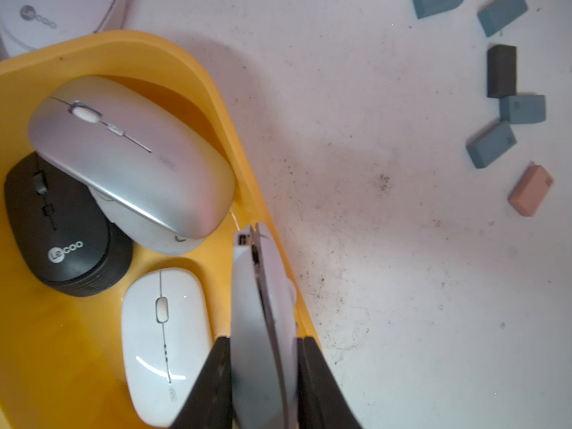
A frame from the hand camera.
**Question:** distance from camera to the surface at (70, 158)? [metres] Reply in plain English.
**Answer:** The surface at (70, 158) lies at roughly 0.115 m from the camera.

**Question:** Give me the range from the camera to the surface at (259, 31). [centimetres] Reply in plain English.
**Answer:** The surface at (259, 31) lies at roughly 20.2 cm from the camera.

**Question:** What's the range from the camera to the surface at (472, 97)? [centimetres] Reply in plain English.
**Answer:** From the viewpoint of this photo, the surface at (472, 97) is 25.5 cm away.

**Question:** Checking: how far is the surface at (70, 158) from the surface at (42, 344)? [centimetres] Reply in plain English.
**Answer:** The surface at (42, 344) lies at a distance from the surface at (70, 158) of about 11.7 cm.

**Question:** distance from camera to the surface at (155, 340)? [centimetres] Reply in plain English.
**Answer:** The surface at (155, 340) appears at a camera distance of 16.1 cm.

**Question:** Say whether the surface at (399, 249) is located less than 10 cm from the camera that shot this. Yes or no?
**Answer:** No

